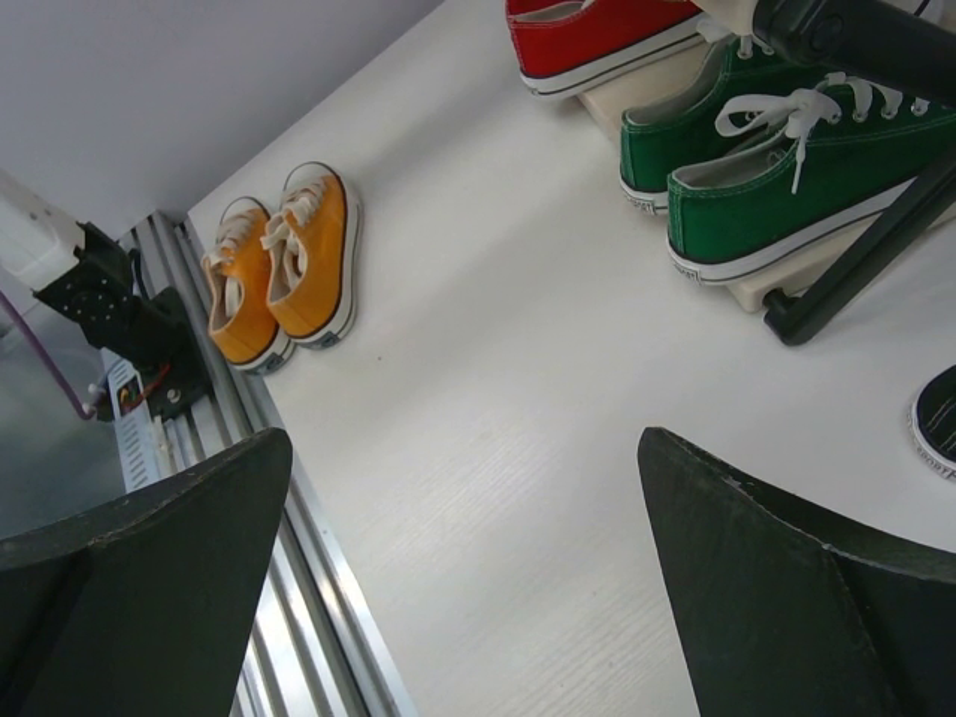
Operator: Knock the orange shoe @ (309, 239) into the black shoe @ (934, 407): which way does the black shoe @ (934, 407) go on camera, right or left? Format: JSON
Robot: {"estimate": "right"}
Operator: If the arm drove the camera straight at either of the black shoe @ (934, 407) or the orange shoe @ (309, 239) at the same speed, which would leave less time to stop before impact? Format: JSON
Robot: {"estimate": "the black shoe"}
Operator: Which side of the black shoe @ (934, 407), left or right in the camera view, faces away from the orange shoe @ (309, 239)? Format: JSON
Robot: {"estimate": "right"}
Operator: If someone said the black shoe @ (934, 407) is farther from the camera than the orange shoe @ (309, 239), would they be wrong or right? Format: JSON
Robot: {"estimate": "wrong"}
